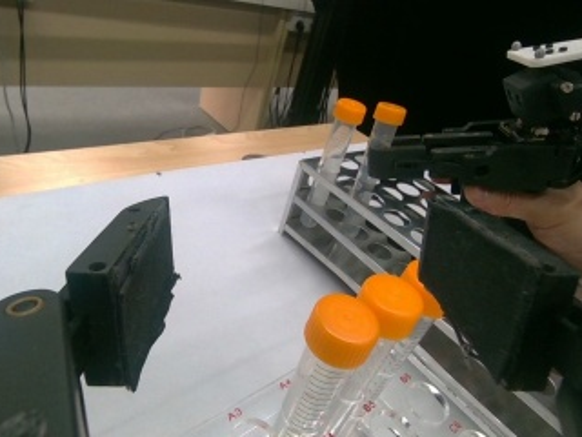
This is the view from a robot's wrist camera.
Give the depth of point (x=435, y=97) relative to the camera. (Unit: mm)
Roughly 1225mm.
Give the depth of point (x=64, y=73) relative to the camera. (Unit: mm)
Roughly 1305mm.
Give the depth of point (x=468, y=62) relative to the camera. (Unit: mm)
Roughly 1131mm.
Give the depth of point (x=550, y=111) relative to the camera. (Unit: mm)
Roughly 261mm.
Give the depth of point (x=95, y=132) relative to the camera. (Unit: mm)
Roughly 1816mm.
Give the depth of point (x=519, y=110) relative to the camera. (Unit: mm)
Roughly 280mm.
